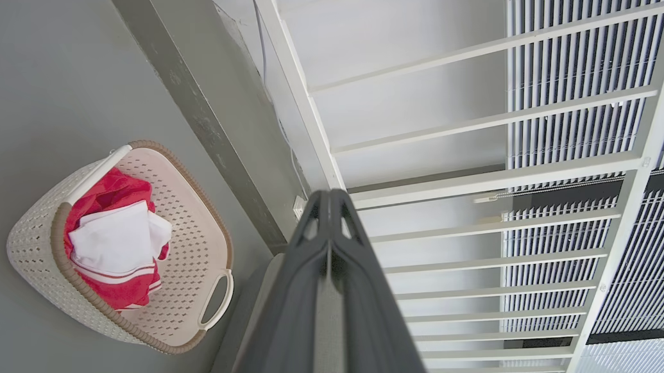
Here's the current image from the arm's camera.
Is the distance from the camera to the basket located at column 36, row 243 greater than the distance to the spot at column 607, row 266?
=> No.
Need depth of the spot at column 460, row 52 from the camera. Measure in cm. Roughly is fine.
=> 70 cm.
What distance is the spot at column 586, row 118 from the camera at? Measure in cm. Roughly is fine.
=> 82 cm.
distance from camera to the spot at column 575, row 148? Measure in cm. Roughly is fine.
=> 88 cm.
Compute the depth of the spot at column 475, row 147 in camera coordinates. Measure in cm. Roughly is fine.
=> 109 cm.
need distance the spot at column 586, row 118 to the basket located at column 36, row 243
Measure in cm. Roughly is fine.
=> 114 cm.
